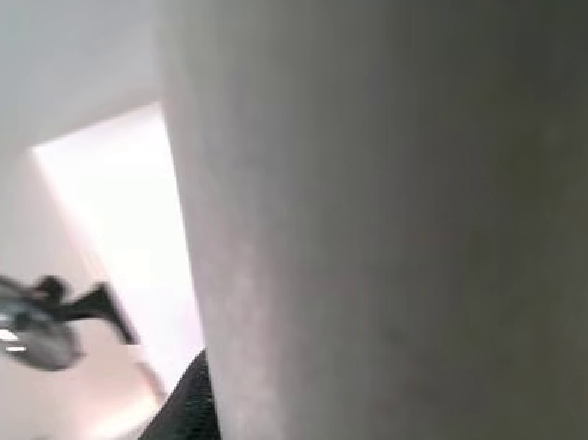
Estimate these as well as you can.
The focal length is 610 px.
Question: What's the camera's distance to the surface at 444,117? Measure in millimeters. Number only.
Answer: 49

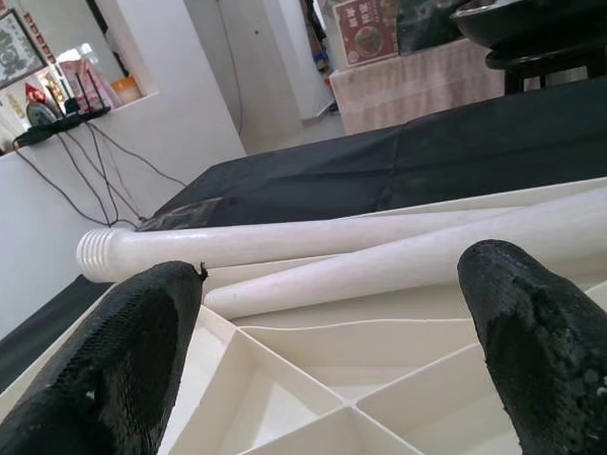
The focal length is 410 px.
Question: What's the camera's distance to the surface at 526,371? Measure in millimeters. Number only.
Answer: 74

